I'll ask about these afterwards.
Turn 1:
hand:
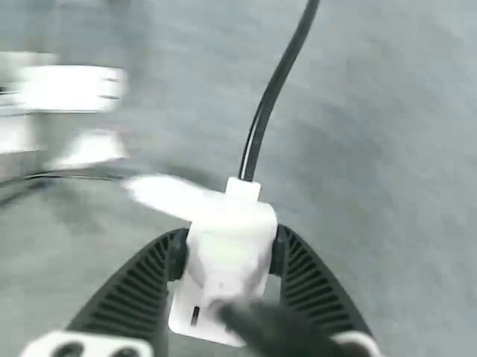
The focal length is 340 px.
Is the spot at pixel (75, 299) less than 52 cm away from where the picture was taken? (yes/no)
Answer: Yes
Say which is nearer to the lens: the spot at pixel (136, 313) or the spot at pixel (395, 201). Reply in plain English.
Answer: The spot at pixel (136, 313) is closest.
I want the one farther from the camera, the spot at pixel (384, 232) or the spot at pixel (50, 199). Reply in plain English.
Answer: I think the spot at pixel (384, 232).
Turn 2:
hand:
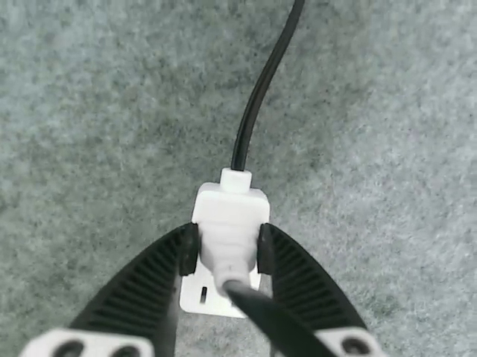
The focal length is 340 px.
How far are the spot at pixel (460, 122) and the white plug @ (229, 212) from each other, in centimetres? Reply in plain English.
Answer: Roughly 9.7 cm in a straight line.
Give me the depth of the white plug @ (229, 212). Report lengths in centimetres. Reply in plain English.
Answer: It's roughly 11.5 cm from the lens.
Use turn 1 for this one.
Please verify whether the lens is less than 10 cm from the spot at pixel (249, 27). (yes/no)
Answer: No
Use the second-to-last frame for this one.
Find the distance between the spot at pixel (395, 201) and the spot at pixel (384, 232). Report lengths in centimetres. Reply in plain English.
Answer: It comes to 2.7 cm.
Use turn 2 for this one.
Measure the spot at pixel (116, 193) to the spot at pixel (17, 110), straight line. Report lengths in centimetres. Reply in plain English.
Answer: 4.5 cm
